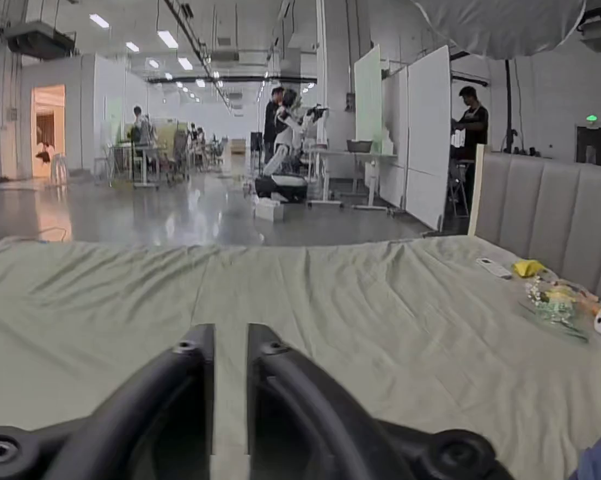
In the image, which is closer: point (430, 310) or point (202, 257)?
point (430, 310)

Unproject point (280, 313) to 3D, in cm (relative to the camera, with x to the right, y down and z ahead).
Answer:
(-4.0, 16.1, 67.3)

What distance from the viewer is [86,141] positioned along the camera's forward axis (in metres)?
5.486

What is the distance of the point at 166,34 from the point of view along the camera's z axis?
569.7 centimetres

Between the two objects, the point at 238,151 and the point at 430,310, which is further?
the point at 238,151

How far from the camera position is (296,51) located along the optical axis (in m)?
6.662

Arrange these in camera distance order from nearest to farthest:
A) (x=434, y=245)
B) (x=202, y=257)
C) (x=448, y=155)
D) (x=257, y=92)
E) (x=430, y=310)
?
(x=430, y=310) < (x=202, y=257) < (x=434, y=245) < (x=448, y=155) < (x=257, y=92)

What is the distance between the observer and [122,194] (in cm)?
428.9

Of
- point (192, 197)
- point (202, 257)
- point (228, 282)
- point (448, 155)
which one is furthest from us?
point (192, 197)

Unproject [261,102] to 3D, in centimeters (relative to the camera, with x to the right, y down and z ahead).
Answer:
(-85.3, -325.1, 681.1)

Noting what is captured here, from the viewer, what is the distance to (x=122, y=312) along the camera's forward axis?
0.582m

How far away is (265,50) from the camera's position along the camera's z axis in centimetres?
699.1

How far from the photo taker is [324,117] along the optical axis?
5.616 meters

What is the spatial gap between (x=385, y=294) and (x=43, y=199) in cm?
514.8

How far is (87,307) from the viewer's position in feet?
1.856

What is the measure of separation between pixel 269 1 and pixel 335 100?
319.8 cm

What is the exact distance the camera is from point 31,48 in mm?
3838

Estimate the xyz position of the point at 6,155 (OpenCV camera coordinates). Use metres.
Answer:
(-6.403, -1.669, 4.496)

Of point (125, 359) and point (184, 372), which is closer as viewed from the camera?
point (184, 372)

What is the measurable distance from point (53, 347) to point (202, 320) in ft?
0.993

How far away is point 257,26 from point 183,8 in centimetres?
193.7

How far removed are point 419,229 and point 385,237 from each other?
58.7cm

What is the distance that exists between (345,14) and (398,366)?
21.884 feet
